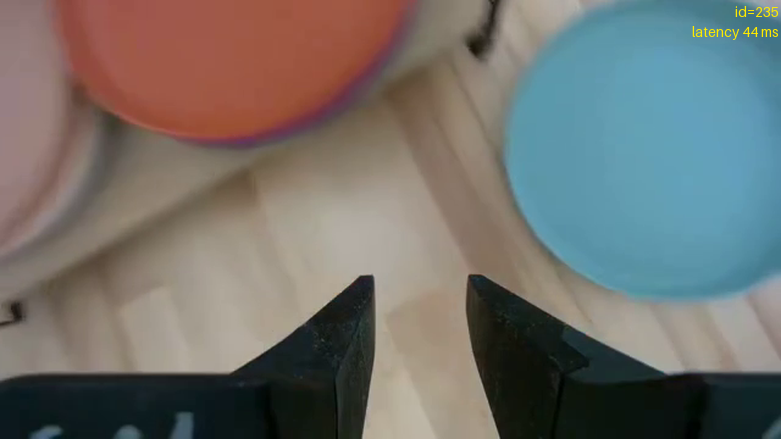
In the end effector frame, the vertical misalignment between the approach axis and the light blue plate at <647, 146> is 0.4 in up.
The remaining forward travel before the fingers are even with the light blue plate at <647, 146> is 6.4 in.
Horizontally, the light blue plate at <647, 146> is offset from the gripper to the right.
